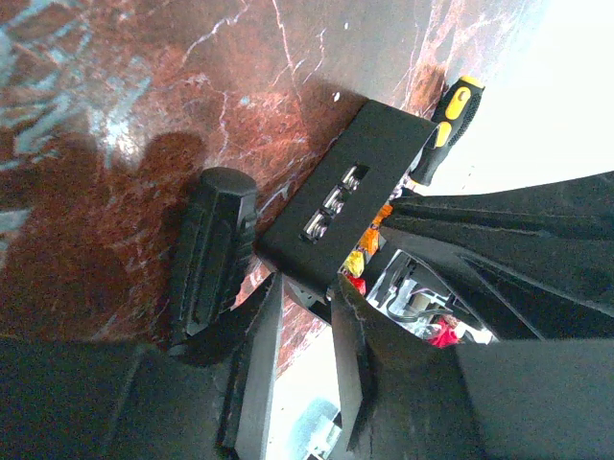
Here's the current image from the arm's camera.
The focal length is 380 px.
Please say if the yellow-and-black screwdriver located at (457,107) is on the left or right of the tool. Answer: right
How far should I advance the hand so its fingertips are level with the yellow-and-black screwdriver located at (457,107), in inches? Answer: around 5.8in
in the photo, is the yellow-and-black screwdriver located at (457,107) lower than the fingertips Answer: no
